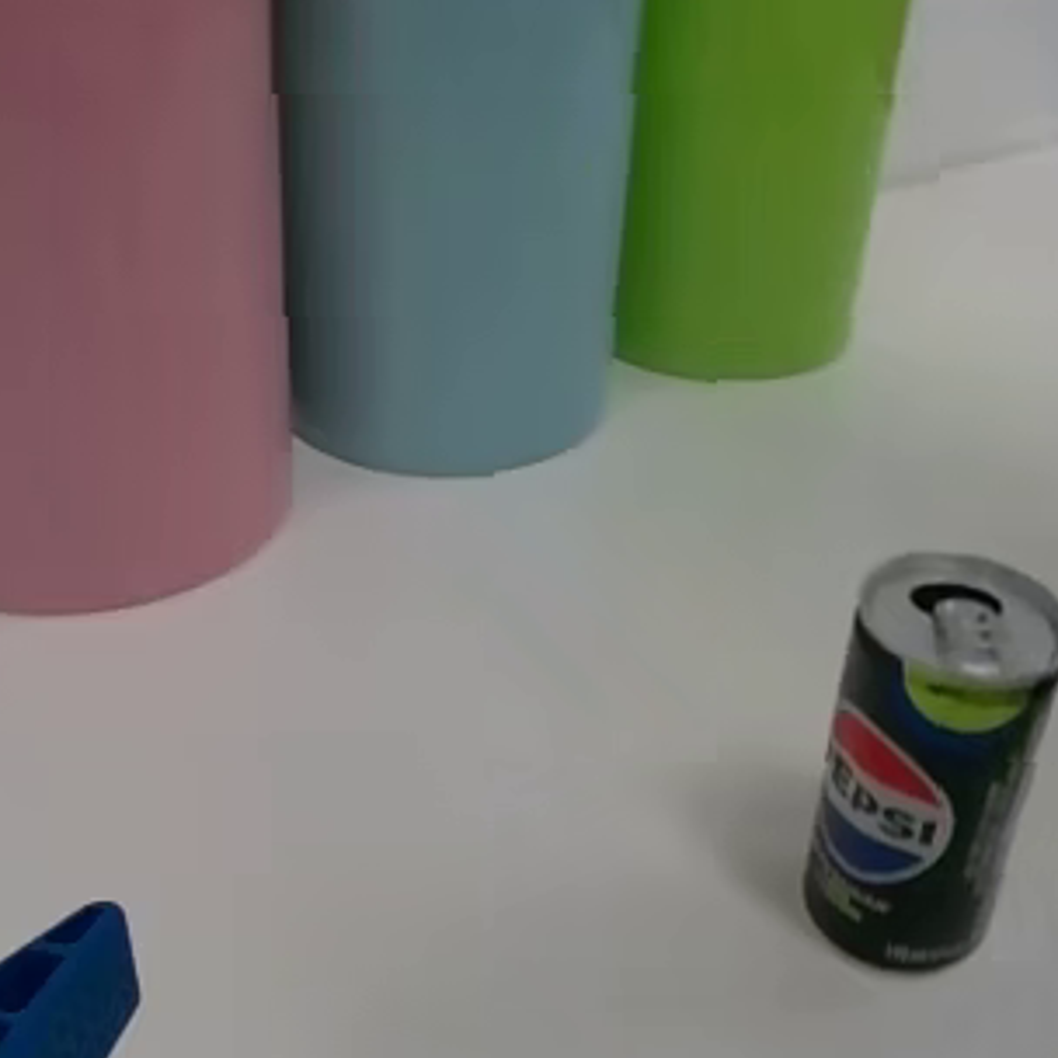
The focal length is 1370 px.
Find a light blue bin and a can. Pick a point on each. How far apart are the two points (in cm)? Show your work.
Light blue bin: pixel (454, 88), depth ≈ 48.9 cm
Can: pixel (941, 704), depth ≈ 31.9 cm
Difference in the image plane ≈ 24.4 cm
Depth difference = 48.9 - 31.9 = 17.0 cm
Total distance = sqrt(difference in the image plane^2 + depth difference^2) = sqrt(24.4^2 + 17.0^2) = 29.7 cm
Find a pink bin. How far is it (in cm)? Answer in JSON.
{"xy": [53, 304], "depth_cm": 42.0}
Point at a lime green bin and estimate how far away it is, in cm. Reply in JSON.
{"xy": [774, 26], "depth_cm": 58.1}
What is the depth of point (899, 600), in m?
0.340
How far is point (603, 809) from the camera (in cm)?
41.4
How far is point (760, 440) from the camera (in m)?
0.624
